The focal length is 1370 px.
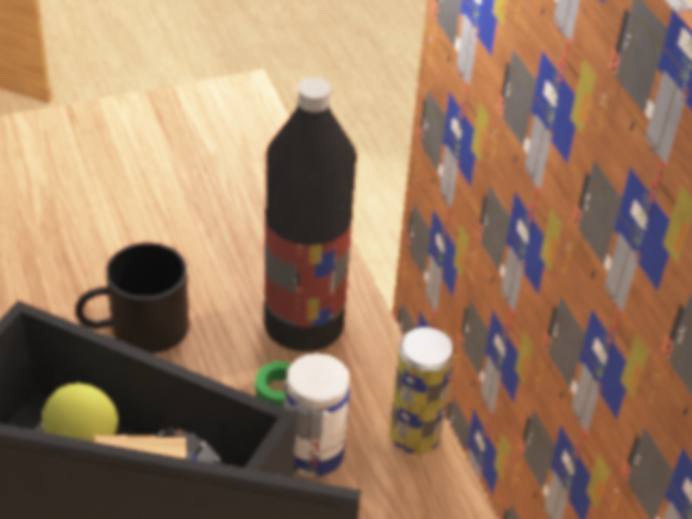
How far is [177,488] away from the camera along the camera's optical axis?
2.460 feet

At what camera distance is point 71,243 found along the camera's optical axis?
1.540m

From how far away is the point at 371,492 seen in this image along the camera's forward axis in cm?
131.3

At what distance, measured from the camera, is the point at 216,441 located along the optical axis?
1.291m

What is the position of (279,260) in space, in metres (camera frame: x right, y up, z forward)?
(-0.066, -0.001, 1.360)

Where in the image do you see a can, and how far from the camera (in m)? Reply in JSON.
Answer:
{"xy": [420, 390], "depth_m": 1.278}

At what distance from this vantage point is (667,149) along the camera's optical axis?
131.9 centimetres

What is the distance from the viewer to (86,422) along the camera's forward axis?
120.8 centimetres

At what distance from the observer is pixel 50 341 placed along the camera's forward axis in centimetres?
130.9

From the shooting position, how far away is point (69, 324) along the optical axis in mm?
1289
